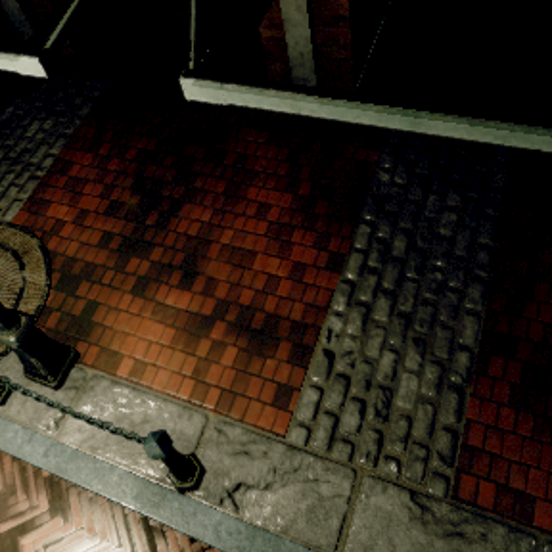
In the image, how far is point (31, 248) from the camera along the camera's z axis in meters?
6.49

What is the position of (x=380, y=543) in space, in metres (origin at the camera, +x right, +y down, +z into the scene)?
(0.72, 1.84, 4.76)

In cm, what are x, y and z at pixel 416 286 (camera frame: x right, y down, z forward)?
(124, 4, 568)

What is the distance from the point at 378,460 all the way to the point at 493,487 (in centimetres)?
82

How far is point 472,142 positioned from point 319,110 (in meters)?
3.76

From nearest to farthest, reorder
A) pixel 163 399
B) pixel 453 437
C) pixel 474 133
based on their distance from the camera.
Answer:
pixel 474 133, pixel 453 437, pixel 163 399

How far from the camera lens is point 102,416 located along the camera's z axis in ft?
18.0

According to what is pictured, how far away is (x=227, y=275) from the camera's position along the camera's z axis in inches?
237

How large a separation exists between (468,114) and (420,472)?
9.94 ft

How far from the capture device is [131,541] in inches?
202

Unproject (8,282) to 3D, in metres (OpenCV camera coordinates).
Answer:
(-2.81, 0.03, 6.31)

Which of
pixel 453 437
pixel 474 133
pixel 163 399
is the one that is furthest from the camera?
pixel 163 399

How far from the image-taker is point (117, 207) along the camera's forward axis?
665 centimetres

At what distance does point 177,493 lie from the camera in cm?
509

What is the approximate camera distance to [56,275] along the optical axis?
20.7ft

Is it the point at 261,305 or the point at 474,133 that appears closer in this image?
the point at 474,133

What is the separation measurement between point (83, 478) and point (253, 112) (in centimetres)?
424

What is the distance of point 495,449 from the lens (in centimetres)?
498

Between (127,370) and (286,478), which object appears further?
(127,370)

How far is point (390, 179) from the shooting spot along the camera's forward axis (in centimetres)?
629

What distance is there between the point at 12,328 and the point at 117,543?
6.17 ft

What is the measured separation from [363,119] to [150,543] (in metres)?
3.77

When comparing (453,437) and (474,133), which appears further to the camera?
(453,437)
